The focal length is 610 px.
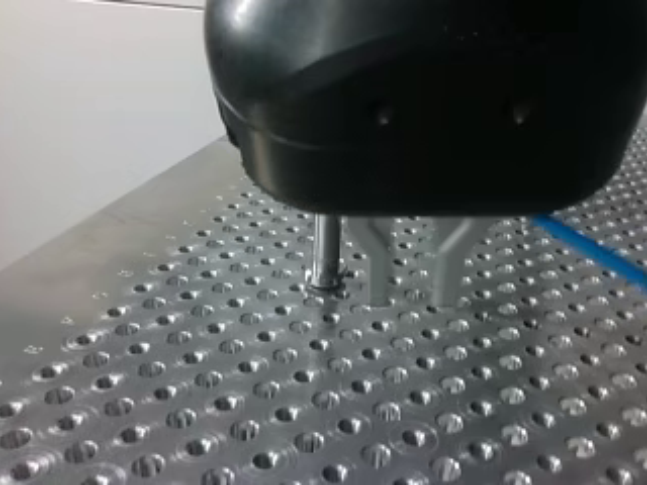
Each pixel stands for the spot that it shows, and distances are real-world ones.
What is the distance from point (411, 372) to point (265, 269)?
94 mm

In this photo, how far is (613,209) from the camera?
0.379 meters

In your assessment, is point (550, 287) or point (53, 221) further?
point (53, 221)

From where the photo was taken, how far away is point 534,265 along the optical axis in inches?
11.70

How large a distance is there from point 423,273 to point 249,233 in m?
0.092

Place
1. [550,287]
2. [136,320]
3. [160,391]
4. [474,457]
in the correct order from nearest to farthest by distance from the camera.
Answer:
1. [474,457]
2. [160,391]
3. [136,320]
4. [550,287]

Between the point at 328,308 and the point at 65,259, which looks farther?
the point at 65,259

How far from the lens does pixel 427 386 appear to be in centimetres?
20.7

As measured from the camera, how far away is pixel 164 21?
3.943 feet

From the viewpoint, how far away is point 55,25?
1.260 m

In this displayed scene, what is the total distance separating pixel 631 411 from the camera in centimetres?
20.0

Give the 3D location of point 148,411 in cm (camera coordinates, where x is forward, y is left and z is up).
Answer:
(19.2, 5.4, -5.2)

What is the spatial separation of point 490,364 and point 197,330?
0.360 feet

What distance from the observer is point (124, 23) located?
122.3 centimetres

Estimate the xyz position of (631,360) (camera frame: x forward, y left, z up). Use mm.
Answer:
(225, -117, -45)

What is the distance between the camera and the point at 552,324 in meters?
0.247

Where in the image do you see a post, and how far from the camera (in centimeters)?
(324, 251), 26.2 centimeters

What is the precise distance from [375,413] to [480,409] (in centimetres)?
3.6
